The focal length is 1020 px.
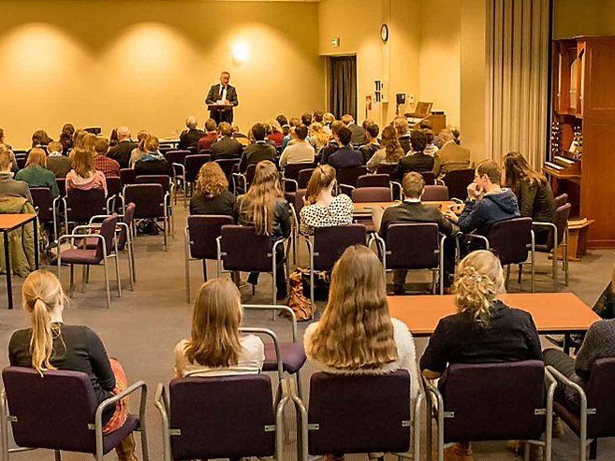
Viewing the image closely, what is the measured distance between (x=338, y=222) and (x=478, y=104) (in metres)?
5.59

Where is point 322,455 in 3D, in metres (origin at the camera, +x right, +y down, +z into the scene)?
(0.07, 0.98, 4.44)

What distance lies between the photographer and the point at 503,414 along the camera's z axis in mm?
4439

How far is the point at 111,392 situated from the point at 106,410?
124mm

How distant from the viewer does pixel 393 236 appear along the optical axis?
320 inches

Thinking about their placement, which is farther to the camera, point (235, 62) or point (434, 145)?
point (235, 62)

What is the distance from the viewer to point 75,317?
28.1 ft

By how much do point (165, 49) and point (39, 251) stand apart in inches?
466

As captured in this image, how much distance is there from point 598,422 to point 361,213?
16.1 ft

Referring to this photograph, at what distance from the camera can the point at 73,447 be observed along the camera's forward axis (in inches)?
174

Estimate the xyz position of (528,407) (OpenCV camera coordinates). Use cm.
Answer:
(96, 77, 444)

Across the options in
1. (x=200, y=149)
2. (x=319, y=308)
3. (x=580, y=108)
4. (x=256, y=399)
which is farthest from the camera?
(x=200, y=149)

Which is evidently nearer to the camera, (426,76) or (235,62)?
(426,76)

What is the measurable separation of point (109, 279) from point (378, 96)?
9.83 metres

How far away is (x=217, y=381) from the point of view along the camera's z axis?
4.21 m

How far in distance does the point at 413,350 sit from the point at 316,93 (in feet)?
62.3

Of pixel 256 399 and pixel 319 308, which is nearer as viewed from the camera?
pixel 256 399

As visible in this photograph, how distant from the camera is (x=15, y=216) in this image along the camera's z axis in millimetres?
9215

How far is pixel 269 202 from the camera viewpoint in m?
8.12

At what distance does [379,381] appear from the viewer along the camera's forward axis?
4301 mm

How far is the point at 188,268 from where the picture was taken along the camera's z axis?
31.0 ft

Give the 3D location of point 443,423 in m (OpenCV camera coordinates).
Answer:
(0.59, 0.84, 4.44)

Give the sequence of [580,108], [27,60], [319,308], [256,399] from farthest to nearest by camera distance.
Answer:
[27,60], [580,108], [319,308], [256,399]
